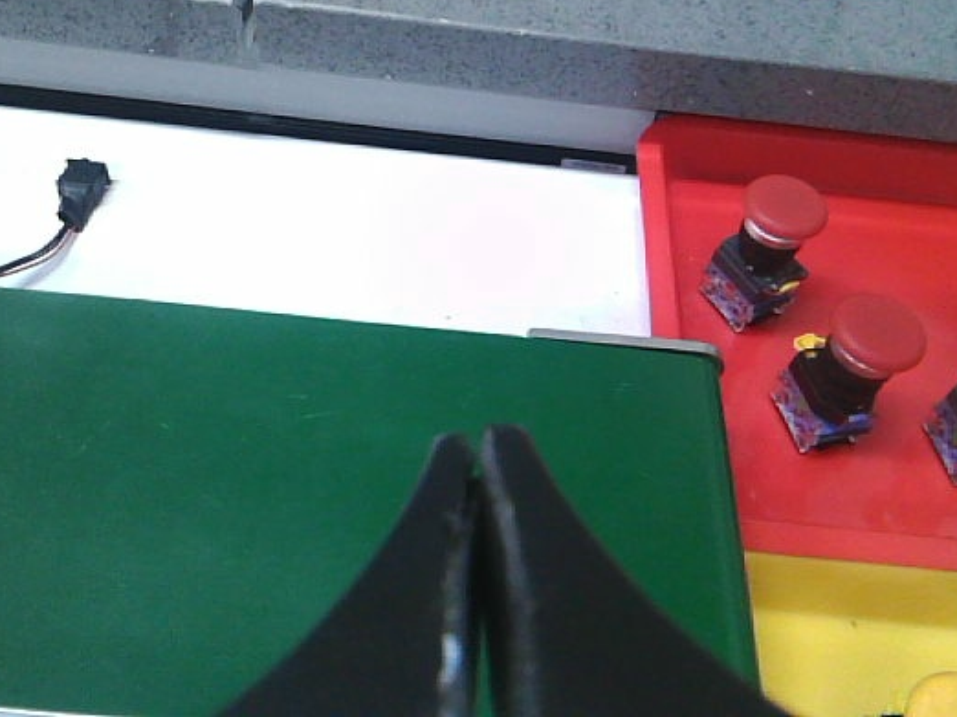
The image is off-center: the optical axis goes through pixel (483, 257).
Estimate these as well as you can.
Query: Along the camera axes (x right, y down, z forward), how far is the red button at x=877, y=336 from the camera in each direction? Give signed values in inches.
Result: (6.2, 1.2, 14.2)
Query: Where would the small black connector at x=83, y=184 be in the camera's coordinate system (x right, y down, z forward)? Give x, y, z in inches.
Result: (-8.3, -1.5, 18.6)
